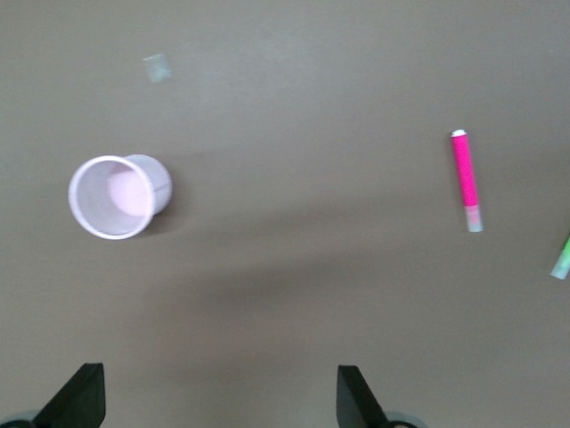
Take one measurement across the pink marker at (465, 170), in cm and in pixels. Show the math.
Physical size ≈ 13.1 cm
Edge pixels: (458, 130), (476, 231)
Size in the image = √((476 − 458)² + (231 − 130)²) = 103 px
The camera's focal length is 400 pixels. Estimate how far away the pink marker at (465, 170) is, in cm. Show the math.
Distance from the camera = focal length × physical size ÷ size in the image = 400 × 13.1 ÷ 103 = 50.9 cm
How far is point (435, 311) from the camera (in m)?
0.529
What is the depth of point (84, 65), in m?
0.464
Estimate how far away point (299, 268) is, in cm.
52.3
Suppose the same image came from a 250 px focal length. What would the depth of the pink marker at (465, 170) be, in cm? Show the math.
Distance from the camera = focal length × physical size ÷ size in the image = 250 × 13.1 ÷ 103 = 31.8 cm
